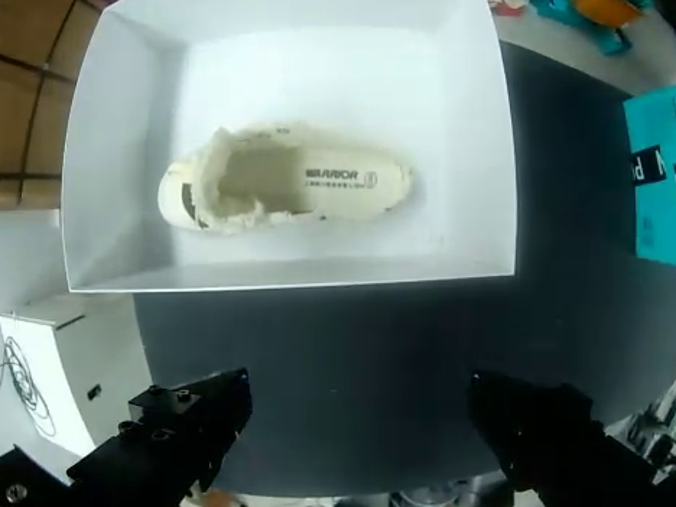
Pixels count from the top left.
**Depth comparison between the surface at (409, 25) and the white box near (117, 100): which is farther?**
the surface at (409, 25)

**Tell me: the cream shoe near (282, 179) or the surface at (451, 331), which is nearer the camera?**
the cream shoe near (282, 179)

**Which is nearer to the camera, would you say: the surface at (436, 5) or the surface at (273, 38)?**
the surface at (436, 5)

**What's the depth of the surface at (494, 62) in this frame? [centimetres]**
roughly 21.1 cm

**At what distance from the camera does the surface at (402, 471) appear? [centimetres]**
roughly 34.1 cm

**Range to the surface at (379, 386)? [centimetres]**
roughly 34.5 cm

